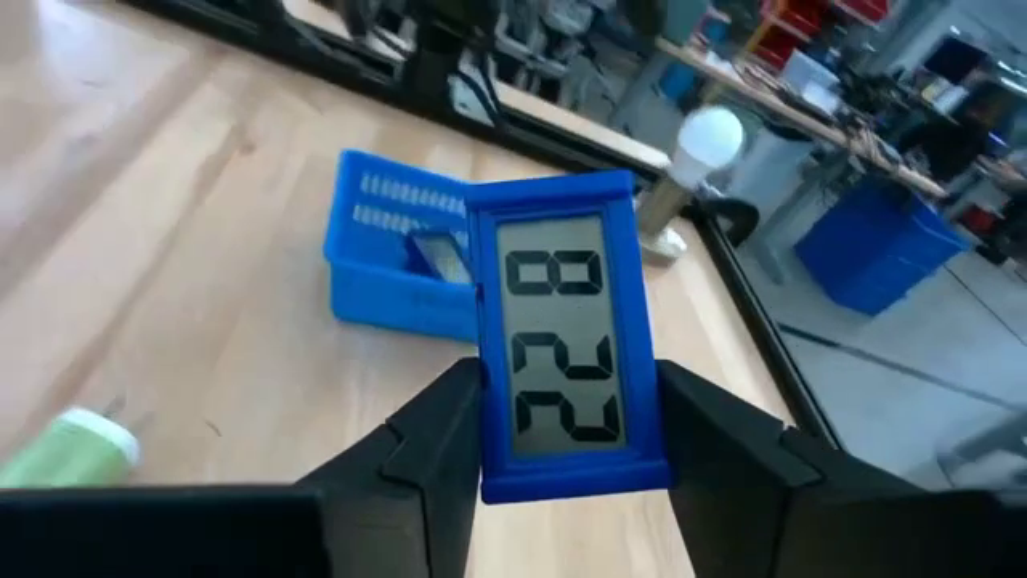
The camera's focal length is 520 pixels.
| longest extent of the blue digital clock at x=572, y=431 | 6.0 cm |
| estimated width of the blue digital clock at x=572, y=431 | 3.2 cm |
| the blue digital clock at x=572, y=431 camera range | 9.6 cm |
